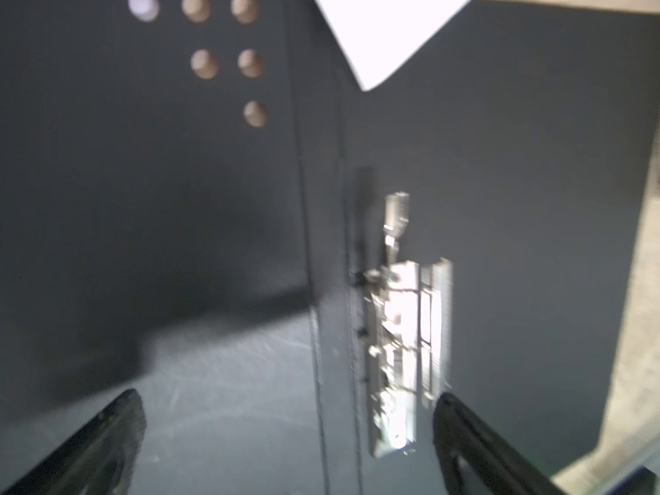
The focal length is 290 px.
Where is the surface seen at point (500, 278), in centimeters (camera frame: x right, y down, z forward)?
(9.4, 1.6, 17.6)

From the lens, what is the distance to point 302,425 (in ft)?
0.470

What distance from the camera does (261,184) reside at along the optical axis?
110mm

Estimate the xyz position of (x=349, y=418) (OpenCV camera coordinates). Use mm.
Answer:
(9, 83, 155)

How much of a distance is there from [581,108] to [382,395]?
184mm

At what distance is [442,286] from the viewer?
0.155 metres

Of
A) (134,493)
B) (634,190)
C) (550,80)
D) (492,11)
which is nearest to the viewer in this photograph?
(134,493)

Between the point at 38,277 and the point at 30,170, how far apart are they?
0.106 ft

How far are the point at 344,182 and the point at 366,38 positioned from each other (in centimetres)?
5.1

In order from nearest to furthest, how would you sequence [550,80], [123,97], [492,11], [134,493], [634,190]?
1. [123,97]
2. [134,493]
3. [492,11]
4. [550,80]
5. [634,190]

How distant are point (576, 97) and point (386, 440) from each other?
0.204 m

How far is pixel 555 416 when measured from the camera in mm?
238

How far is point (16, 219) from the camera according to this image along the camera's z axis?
79 millimetres

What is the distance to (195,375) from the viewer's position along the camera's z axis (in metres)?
0.115

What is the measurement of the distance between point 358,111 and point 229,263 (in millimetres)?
77

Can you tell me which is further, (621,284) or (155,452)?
(621,284)

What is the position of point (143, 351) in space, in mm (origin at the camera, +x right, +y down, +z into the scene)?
(-72, 37, 105)

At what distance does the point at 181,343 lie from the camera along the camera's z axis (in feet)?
0.363

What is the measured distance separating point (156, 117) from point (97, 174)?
0.026 meters

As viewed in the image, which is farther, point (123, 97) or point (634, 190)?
point (634, 190)

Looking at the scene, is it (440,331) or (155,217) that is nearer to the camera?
(155,217)

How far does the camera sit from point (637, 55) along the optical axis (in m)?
0.189

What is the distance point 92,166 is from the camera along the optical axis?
0.085 meters
